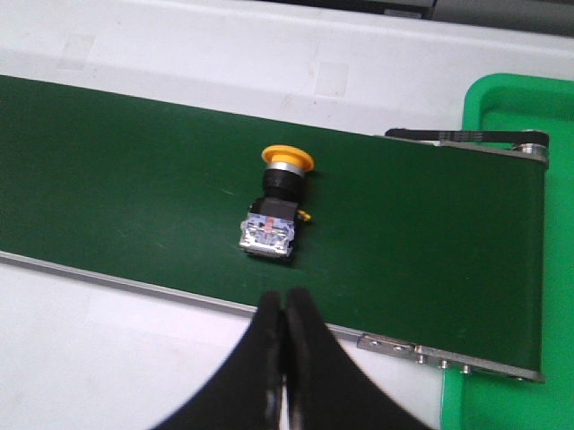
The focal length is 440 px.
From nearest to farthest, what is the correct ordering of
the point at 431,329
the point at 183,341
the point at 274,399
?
the point at 274,399 → the point at 431,329 → the point at 183,341

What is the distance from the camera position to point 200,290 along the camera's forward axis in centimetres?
30.9

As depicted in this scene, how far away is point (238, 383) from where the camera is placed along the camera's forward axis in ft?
0.24

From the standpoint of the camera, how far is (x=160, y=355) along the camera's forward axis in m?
0.36

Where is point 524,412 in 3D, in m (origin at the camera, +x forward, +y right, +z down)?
(0.327, 0.177, 0.153)

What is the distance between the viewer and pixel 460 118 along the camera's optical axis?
0.42 metres

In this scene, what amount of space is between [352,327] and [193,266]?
11.8 centimetres

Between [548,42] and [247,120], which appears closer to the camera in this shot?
[247,120]

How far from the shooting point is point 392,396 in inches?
13.28

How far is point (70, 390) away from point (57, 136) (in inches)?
8.05

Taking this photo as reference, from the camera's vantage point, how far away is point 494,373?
0.28 meters

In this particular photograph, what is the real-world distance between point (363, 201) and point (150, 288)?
6.56 inches

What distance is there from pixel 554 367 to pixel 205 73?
406mm

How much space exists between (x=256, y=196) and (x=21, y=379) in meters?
0.24

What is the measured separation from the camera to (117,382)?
1.172 feet

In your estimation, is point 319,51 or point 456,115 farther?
point 319,51

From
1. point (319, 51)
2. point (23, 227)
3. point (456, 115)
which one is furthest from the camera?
point (319, 51)

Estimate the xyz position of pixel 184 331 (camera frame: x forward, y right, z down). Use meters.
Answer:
(0.369, -0.083, 0.106)

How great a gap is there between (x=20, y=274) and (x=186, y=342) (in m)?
0.17

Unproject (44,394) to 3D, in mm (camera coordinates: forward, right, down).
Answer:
(357, -192, 152)

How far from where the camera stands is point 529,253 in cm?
30.4

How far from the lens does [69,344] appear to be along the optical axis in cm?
37.1

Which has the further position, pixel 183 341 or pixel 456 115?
pixel 456 115
